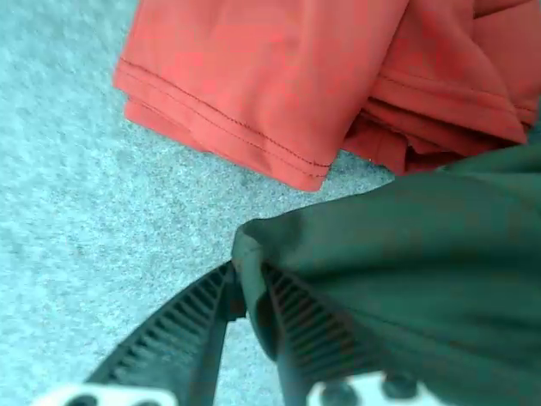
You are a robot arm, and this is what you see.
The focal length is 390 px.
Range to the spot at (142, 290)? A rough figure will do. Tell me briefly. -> From where the picture was taken, the spot at (142, 290) is about 27 centimeters away.
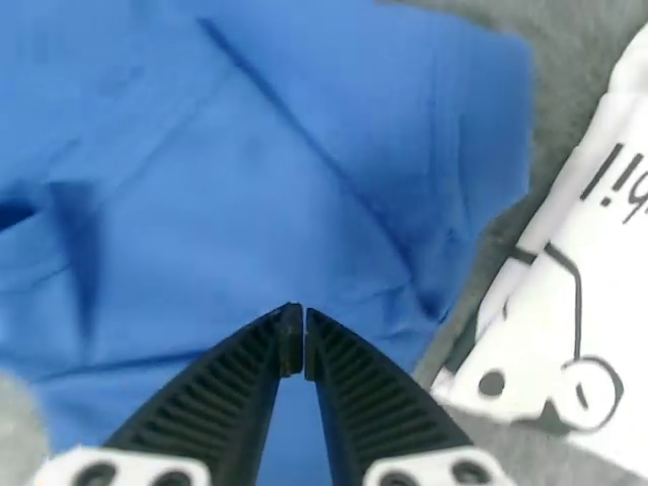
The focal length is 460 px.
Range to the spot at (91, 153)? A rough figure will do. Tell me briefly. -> From where the picture was taken, the spot at (91, 153) is about 14 centimeters away.
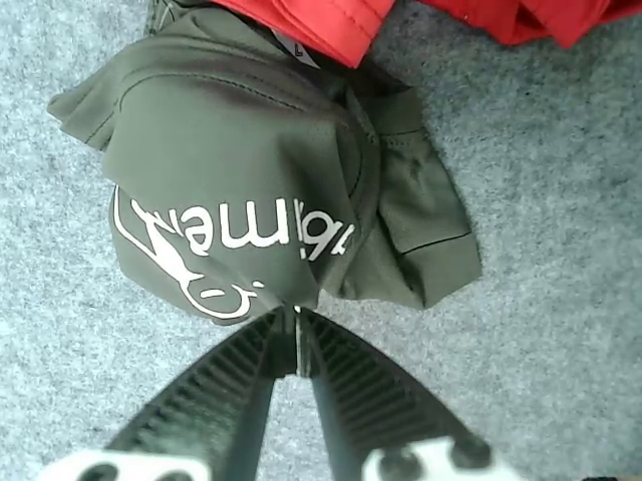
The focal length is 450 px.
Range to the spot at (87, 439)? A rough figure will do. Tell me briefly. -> From where the picture was taken, the spot at (87, 439) is about 27 centimeters away.
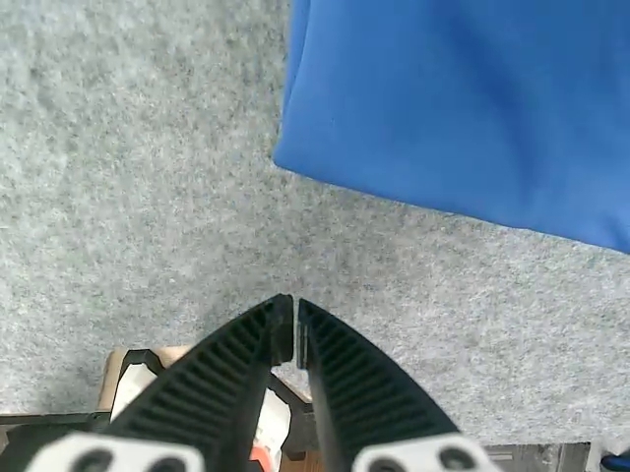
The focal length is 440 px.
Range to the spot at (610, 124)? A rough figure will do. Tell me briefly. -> From where the picture was taken, the spot at (610, 124) is about 16 centimeters away.
